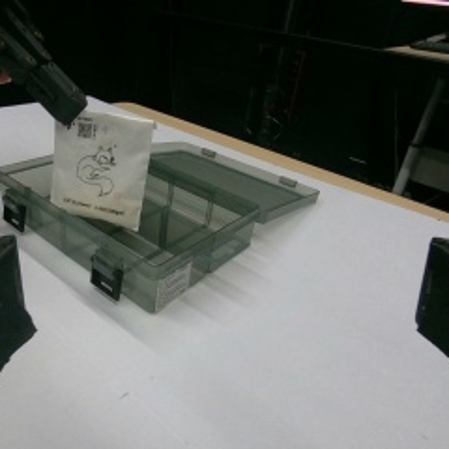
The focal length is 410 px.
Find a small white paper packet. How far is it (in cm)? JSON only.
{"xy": [98, 171], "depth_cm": 30.9}
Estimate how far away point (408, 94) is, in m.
1.78
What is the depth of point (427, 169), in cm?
155.8
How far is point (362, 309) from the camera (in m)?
0.30
